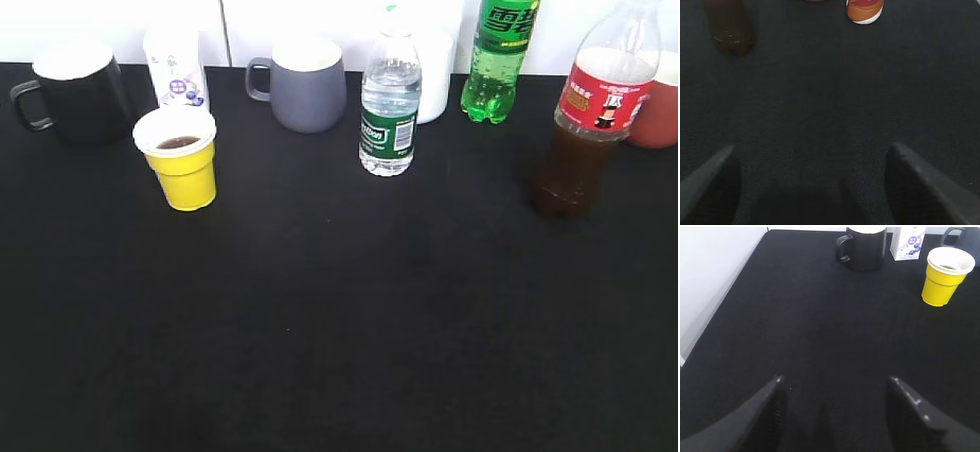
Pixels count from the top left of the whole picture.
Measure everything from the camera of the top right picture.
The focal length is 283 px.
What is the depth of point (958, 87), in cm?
31.5
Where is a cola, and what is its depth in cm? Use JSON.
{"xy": [726, 18], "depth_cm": 31.3}
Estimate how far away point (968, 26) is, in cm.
37.3
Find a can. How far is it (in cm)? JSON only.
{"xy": [866, 1], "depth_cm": 35.4}
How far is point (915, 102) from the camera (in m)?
0.306
